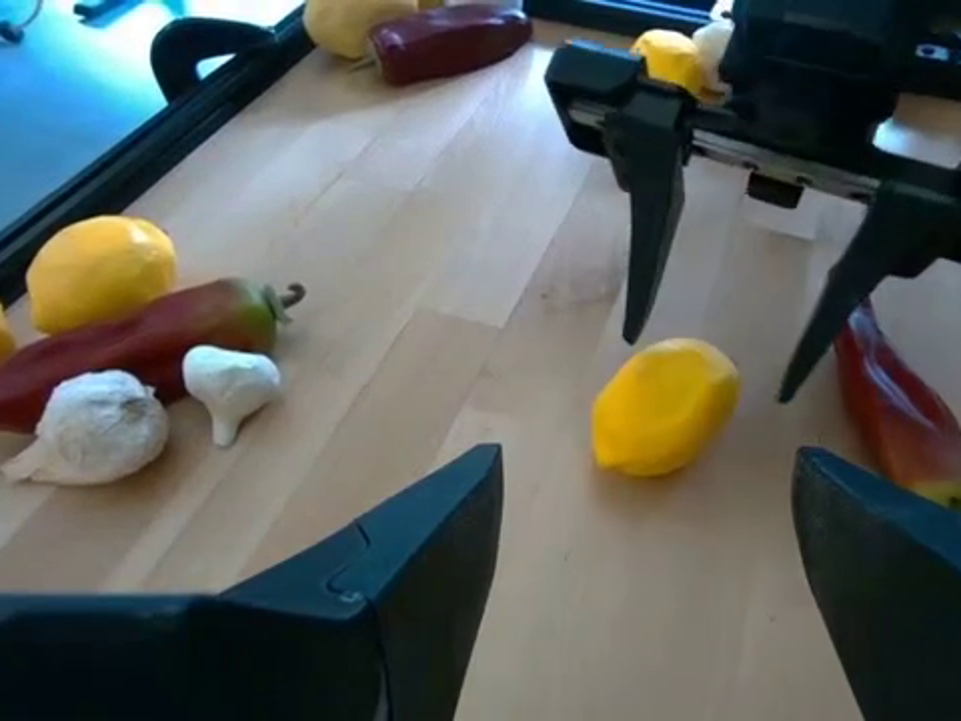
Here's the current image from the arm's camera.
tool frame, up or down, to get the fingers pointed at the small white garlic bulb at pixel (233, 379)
Down.

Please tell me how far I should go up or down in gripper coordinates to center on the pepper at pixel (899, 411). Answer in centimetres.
5.3 cm down.

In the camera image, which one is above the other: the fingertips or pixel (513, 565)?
The fingertips.

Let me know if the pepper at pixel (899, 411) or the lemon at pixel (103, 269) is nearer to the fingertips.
The pepper.

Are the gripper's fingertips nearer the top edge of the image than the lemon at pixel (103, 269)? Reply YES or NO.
NO.

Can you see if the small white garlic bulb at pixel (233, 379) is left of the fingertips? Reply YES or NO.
YES.

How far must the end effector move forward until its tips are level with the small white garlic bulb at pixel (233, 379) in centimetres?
15.4 cm.

